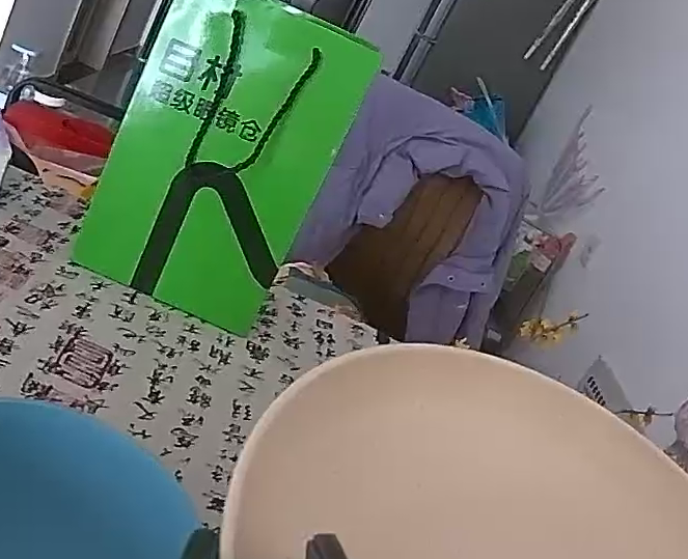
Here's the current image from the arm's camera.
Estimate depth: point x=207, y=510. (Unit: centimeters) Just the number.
48.0
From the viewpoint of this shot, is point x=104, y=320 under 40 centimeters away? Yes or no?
no
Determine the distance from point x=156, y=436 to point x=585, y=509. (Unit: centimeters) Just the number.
35.0
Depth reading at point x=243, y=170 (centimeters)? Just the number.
64.8
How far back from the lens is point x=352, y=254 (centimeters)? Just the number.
138.2
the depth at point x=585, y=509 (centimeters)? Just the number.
24.3
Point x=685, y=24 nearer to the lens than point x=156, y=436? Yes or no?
no
